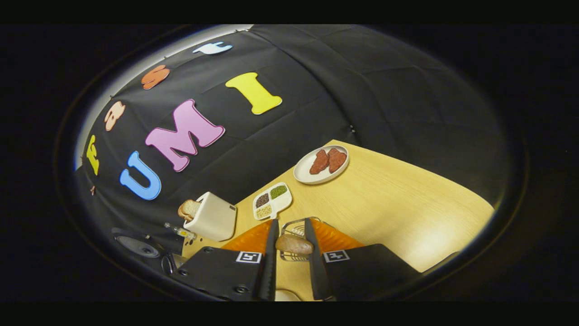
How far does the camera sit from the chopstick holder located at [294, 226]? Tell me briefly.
293 mm.

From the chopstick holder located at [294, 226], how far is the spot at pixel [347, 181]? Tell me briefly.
roughly 181 mm

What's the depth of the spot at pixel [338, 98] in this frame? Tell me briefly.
Roughly 594 mm from the viewpoint.

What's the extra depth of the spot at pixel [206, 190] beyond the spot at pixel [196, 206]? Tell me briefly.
187 mm behind.

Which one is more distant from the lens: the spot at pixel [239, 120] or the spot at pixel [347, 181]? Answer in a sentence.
The spot at pixel [239, 120] is the more distant one.

